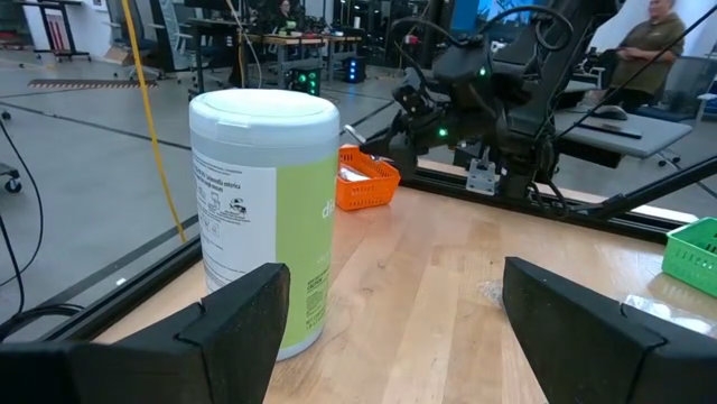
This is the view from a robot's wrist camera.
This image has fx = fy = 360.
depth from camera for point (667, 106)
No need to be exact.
3.9 meters
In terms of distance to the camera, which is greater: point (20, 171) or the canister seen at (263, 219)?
point (20, 171)
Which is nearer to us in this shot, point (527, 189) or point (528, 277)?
point (528, 277)
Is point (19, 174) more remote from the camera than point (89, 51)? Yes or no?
no
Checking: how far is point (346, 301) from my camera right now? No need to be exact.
0.4 meters
